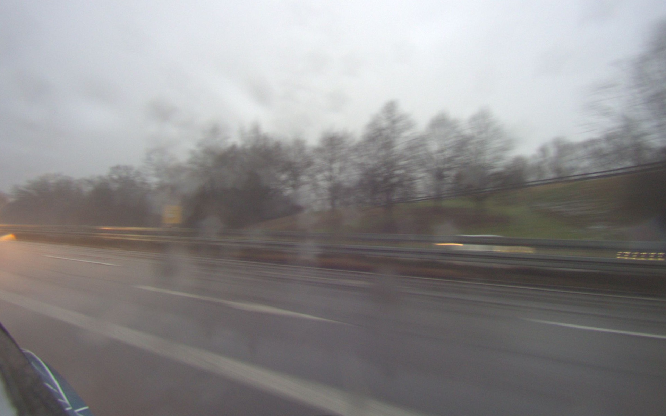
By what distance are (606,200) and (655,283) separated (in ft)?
102

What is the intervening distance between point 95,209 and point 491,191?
244ft

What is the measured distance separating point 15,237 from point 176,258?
22456mm

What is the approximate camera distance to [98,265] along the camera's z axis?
11.9 m

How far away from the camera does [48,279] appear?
8.76 metres

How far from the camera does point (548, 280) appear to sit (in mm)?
8969

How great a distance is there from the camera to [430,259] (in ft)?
34.6

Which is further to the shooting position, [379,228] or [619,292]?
[379,228]

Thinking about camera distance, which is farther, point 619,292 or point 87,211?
point 87,211

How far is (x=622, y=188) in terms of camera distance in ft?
108

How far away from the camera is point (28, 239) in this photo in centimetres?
2719

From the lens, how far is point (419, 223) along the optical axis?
41366 millimetres

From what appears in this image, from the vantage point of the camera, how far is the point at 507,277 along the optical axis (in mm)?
9515

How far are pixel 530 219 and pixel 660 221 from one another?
13042 mm

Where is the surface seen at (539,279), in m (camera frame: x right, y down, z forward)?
(5.61, 1.88, 9.15)

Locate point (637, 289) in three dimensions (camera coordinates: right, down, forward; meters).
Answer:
(7.00, 1.83, 7.84)

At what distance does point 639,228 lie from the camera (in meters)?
24.1

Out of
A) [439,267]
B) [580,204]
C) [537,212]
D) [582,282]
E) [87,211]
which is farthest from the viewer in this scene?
[87,211]

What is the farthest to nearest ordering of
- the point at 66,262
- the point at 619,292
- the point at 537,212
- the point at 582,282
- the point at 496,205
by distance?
1. the point at 496,205
2. the point at 537,212
3. the point at 66,262
4. the point at 582,282
5. the point at 619,292

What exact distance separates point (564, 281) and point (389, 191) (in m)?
29.2

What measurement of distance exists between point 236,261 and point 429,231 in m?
27.0

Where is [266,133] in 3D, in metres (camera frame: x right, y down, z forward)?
(-0.51, -0.60, 2.92)

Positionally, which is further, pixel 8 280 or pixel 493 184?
pixel 493 184
